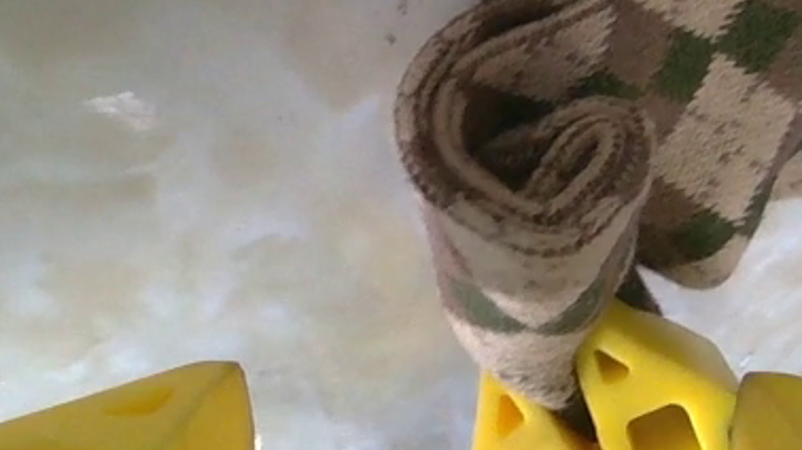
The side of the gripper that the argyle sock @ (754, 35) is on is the right.
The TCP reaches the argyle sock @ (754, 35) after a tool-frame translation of 1.6 inches to the right, 1.0 inches up and 1.9 inches forward.
